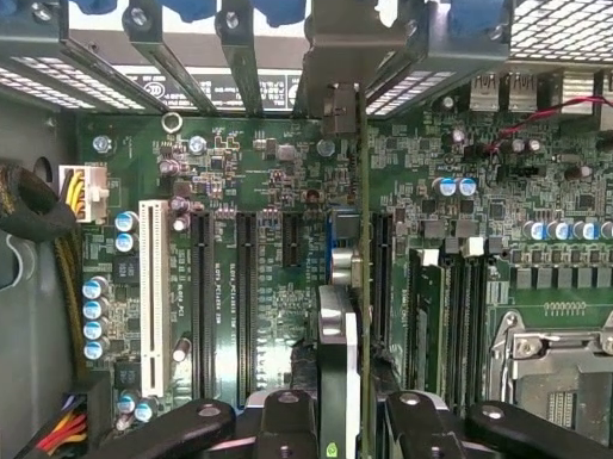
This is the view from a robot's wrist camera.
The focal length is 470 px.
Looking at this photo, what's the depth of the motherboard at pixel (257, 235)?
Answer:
That's 21.7 cm.
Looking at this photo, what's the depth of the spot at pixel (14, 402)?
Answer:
That's 17.5 cm.
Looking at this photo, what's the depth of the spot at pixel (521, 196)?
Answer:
That's 22.4 cm.
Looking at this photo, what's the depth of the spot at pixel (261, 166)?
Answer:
That's 21.5 cm.
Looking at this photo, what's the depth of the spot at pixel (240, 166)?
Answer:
That's 21.4 cm.
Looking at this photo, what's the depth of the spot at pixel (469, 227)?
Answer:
That's 22.1 cm.
